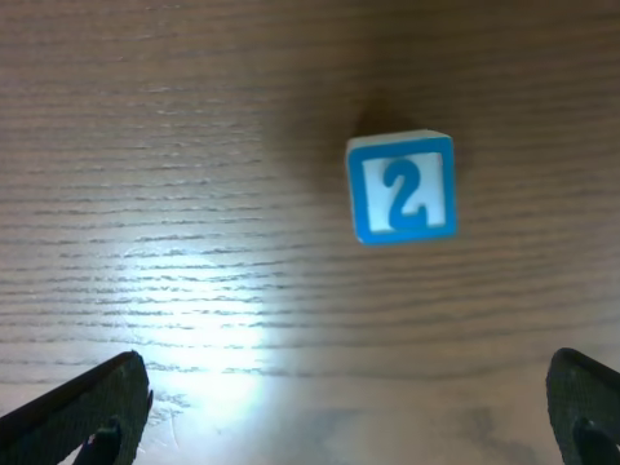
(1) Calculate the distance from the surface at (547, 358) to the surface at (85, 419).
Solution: approx. 16.3 centimeters
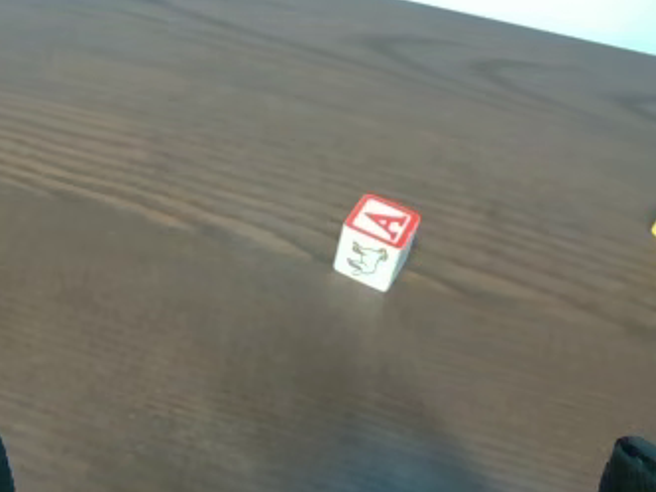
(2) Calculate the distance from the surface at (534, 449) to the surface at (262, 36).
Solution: approx. 35.7 centimeters
